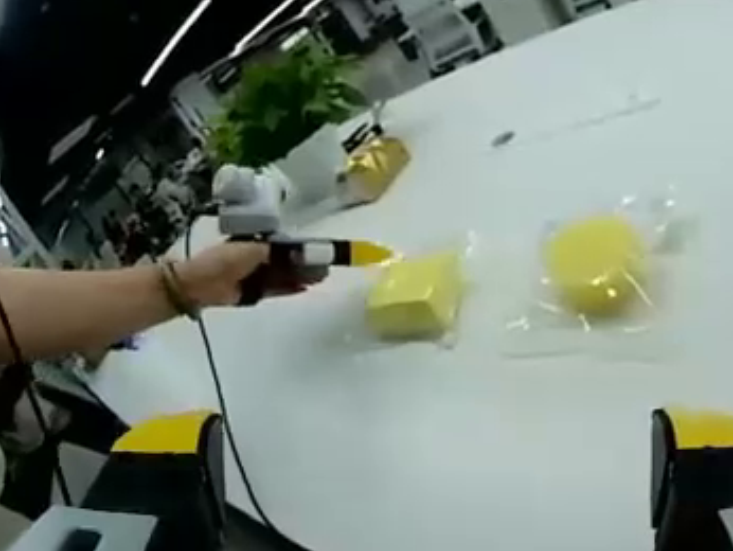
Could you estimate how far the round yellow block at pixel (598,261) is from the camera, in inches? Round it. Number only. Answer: 12
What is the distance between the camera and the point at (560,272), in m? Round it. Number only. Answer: 0.32
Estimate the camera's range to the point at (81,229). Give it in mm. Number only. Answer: 4878
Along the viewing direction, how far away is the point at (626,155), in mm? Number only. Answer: 418
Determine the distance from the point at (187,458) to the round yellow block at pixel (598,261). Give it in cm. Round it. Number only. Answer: 30
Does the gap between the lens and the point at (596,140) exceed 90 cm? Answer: no
